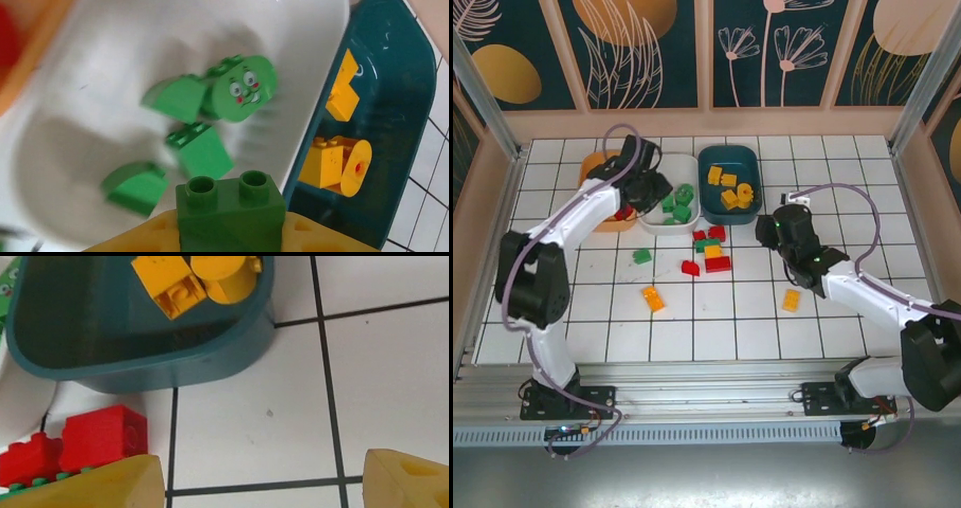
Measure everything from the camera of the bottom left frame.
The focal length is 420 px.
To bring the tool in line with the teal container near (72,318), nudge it left.
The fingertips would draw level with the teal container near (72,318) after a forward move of 20 centimetres.
